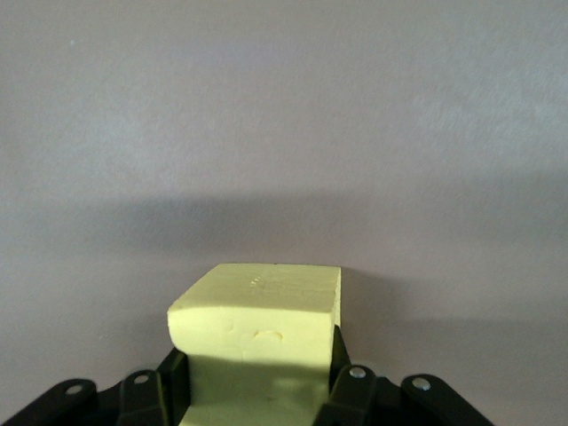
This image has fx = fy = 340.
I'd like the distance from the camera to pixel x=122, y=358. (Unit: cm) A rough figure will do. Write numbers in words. twenty centimetres
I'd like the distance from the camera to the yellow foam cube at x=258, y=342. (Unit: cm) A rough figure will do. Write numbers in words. twelve centimetres
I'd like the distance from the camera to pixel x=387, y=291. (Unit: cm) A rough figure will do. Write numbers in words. seventeen centimetres
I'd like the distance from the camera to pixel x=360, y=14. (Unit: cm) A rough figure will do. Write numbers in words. fifteen centimetres
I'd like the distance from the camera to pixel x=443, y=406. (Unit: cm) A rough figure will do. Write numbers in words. nine centimetres
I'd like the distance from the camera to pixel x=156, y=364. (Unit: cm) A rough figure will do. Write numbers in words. twenty centimetres
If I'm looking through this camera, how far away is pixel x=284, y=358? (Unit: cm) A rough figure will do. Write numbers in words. twelve centimetres
